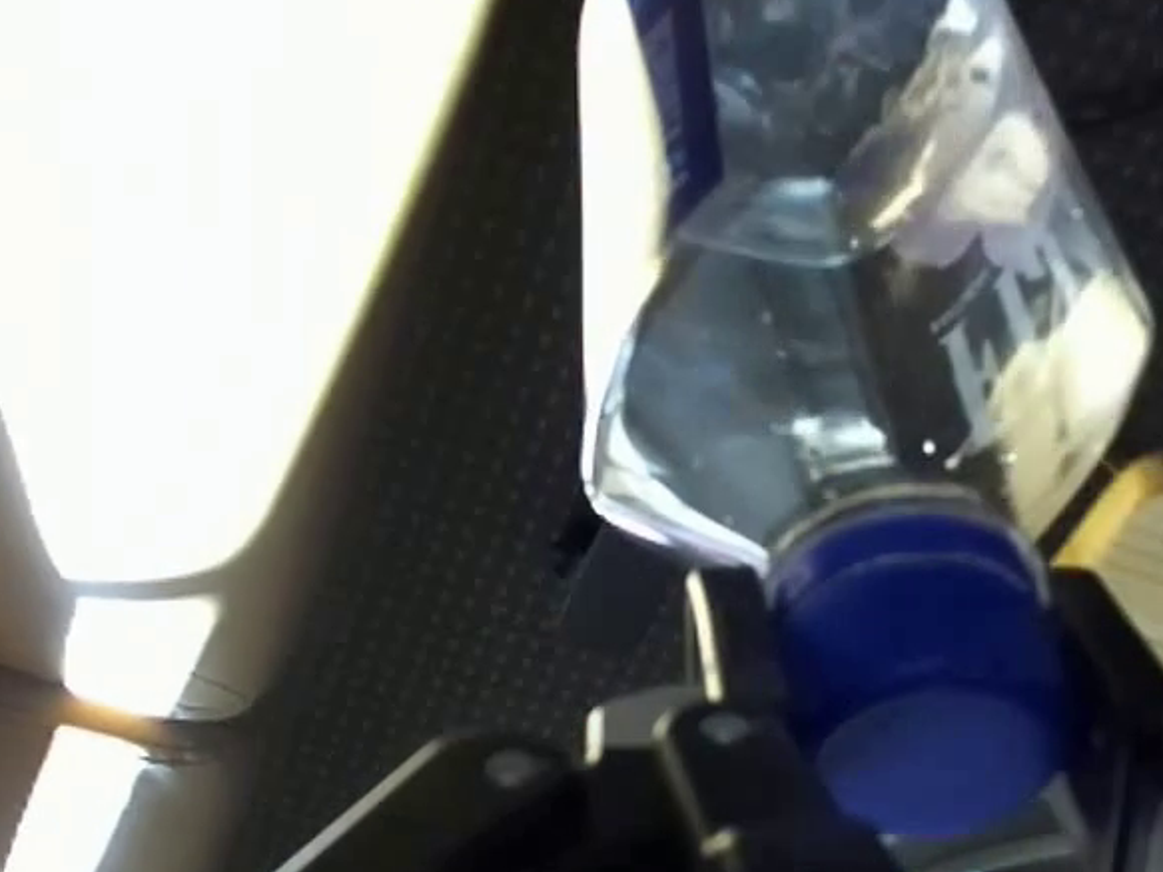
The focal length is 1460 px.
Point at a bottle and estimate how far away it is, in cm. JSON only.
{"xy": [860, 288], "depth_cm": 17.6}
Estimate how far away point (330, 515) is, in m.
0.823
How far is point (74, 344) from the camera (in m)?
0.684
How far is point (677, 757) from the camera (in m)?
0.124
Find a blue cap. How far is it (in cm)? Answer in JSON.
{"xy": [930, 697], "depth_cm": 14.5}
